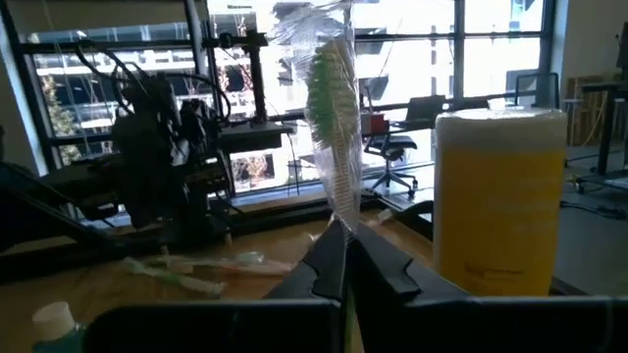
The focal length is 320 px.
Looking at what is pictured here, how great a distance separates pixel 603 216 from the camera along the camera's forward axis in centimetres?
239.4

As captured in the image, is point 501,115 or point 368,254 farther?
point 501,115

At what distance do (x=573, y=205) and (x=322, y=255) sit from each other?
10.727 ft

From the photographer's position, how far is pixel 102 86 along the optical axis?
2.831 metres

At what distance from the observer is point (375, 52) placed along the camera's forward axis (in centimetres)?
347.8

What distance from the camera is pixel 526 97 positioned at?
3640mm

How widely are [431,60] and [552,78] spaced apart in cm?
138.6

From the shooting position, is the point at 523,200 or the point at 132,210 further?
the point at 132,210

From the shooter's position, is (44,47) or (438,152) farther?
(44,47)

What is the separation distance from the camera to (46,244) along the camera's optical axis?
0.584 meters

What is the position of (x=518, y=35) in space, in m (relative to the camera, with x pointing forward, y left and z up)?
(3.822, -2.406, 1.703)

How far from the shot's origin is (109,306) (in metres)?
0.399

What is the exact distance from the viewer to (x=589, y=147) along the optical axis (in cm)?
344.7

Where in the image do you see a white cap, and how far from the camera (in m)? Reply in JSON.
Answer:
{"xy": [54, 321], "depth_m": 0.247}

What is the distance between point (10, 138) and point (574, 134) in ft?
18.014

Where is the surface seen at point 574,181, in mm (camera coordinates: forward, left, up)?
(2827, -2283, -55)

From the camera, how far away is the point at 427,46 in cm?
359.9

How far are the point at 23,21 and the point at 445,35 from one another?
397.3 cm
